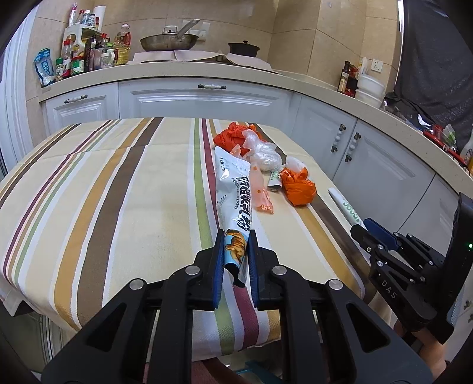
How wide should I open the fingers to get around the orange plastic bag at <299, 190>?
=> Approximately 0.039m
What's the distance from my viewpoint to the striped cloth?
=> Approximately 0.192m
